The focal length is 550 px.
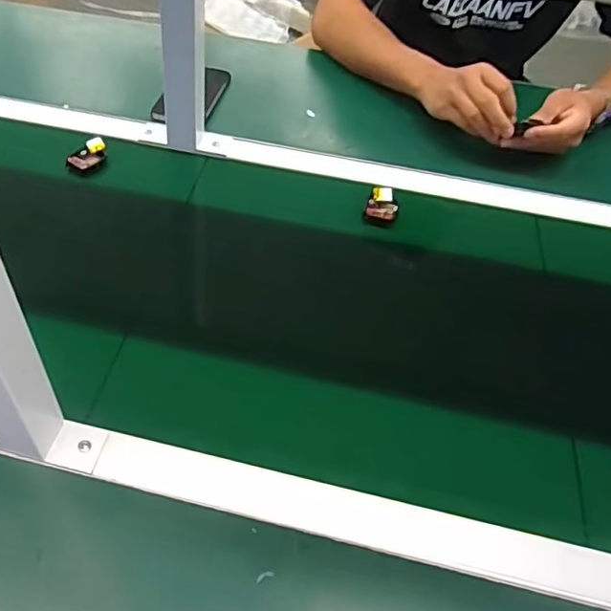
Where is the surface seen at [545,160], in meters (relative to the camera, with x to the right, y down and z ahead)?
(0.311, -0.194, 0.790)

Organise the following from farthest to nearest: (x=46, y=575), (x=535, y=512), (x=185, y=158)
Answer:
(x=185, y=158)
(x=535, y=512)
(x=46, y=575)

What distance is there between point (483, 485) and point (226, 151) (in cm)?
48.8

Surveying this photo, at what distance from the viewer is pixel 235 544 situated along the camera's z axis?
0.398 meters

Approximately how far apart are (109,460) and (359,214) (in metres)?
0.399

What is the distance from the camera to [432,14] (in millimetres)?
1005

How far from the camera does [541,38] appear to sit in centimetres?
102.8

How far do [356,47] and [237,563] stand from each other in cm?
75.4

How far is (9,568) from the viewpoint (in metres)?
0.364

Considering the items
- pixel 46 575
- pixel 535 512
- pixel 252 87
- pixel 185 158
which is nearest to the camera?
pixel 46 575

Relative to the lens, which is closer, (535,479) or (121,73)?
(535,479)

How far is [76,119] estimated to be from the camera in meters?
0.671

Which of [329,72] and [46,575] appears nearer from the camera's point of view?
[46,575]

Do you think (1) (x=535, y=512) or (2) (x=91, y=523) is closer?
(2) (x=91, y=523)

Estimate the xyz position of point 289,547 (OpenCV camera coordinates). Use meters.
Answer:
(-0.015, 0.178, 0.406)

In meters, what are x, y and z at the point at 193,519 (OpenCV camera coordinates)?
(-0.085, 0.159, 0.401)

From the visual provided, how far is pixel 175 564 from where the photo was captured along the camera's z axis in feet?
1.251

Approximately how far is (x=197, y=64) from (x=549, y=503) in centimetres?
56.6

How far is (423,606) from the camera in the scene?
0.399 metres

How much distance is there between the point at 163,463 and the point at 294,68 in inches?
27.39

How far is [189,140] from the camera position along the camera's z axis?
27.17 inches

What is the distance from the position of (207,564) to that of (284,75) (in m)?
0.742

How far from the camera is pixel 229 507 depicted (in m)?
0.418
